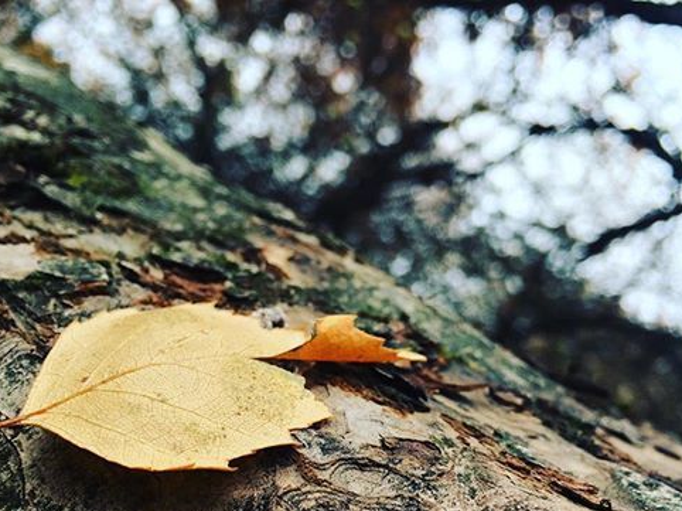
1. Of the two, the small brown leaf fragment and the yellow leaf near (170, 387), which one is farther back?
the small brown leaf fragment
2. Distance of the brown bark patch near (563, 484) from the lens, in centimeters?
13.4cm
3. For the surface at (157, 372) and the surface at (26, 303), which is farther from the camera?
the surface at (26, 303)
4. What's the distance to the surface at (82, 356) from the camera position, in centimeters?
13.3cm
